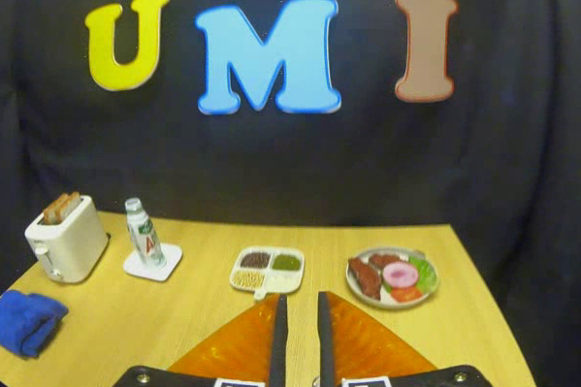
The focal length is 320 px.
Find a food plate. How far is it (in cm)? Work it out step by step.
Position in the image: (266, 271)
Edge pixels: (231, 273), (303, 273)
Apparent size = 303 - 231 = 72 px
Actual size: about 16.4 cm
Depth = focal length * actual size / apparent size = 320 * 16.4 / 72 = 72.9 cm
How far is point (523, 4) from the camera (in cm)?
50.3
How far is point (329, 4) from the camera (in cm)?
61.3
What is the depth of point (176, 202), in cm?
90.5
